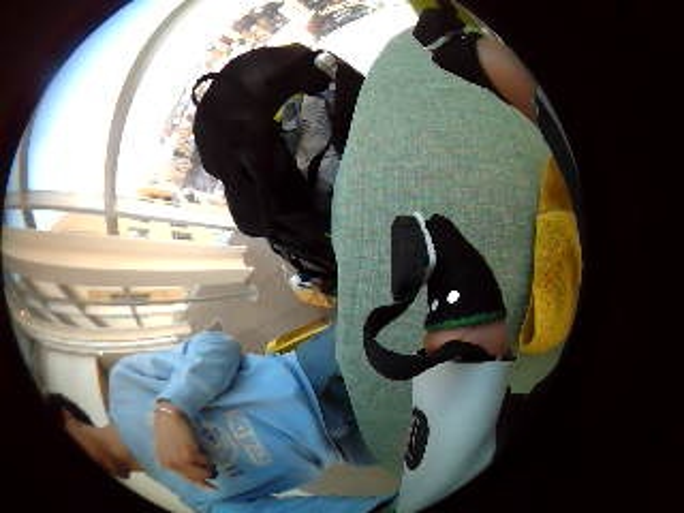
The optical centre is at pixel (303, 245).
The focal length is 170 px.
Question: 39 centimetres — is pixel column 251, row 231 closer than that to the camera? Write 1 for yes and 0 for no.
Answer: 0

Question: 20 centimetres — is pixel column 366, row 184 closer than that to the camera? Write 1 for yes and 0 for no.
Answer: 1

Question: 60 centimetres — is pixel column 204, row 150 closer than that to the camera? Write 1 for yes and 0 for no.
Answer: 1

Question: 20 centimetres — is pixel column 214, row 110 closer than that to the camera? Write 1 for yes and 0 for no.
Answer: 0

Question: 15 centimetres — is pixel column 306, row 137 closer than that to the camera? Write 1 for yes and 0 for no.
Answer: 0

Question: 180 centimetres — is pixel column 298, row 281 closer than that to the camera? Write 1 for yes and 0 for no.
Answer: 1

